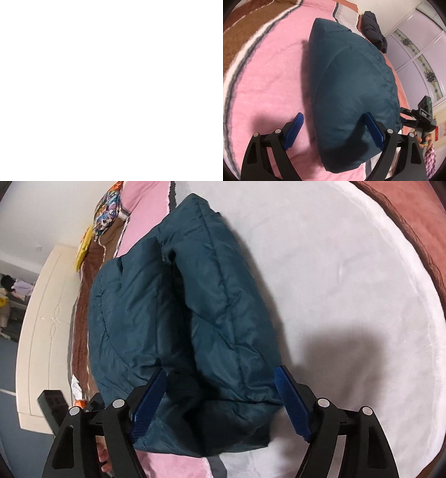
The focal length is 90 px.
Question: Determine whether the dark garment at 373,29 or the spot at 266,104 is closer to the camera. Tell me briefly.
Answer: Going with the spot at 266,104.

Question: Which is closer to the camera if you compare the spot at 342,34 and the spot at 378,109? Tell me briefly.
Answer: The spot at 378,109, by the look of it.

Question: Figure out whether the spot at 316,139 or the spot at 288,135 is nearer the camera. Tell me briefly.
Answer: The spot at 288,135, I think.

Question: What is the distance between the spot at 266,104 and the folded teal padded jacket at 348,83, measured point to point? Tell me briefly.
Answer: Around 0.141 meters.

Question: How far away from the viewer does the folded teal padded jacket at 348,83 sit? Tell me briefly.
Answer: 0.111 meters.

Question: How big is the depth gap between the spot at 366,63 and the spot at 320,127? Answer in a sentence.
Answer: The spot at 366,63 sits 0.021 meters further back.

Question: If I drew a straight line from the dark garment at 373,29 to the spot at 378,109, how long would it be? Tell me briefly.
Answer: Straight line: 0.960 meters.

